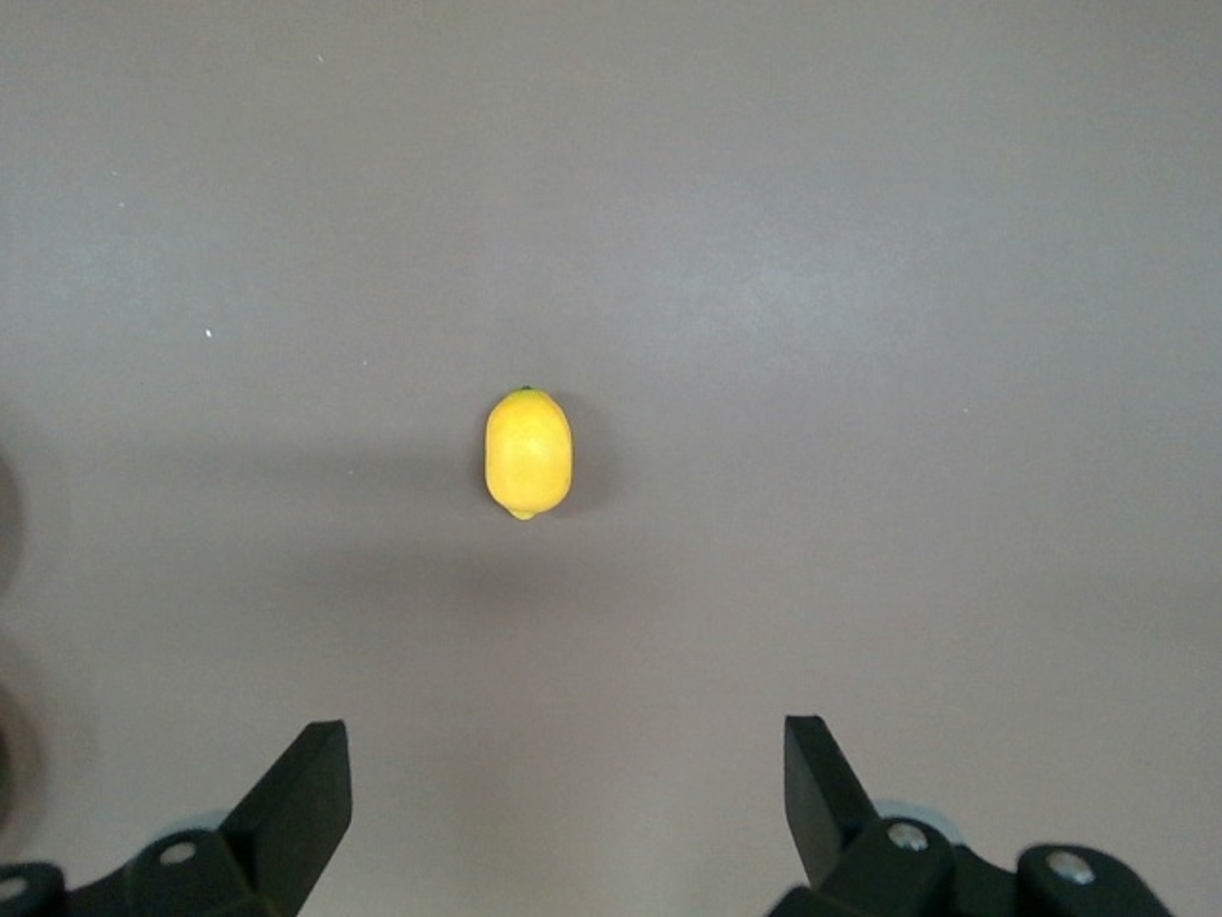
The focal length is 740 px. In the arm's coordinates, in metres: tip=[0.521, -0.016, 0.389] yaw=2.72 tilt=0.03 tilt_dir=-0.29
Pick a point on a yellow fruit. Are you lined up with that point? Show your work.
Yellow fruit: pixel (527, 447)
Going straight down, the gripper lands at: (614, 478)
Error right in the image ≈ -0.054 m
Error up in the image ≈ 0.030 m
Image right, in the arm's axes = (cos(yaw), sin(yaw)) = (cos(2.72), sin(2.72)) = (-0.912, 0.409)
Image up, in the arm's axes = (-sin(yaw), cos(yaw)) = (-0.409, -0.912)
Move = error right × image right + error up × image up = -0.054 × (-0.912, 0.409) + 0.030 × (-0.409, -0.912) = (0.037, -0.049) m
Goal = tip + move = (0.521, -0.016) + (0.037, -0.049) = (0.558, -0.065) m
Distance to move = √(0.037² + (-0.049)²) = 0.061 m
Lined up (within 0.02 m)? 0.061 ≥ 0.02, so no
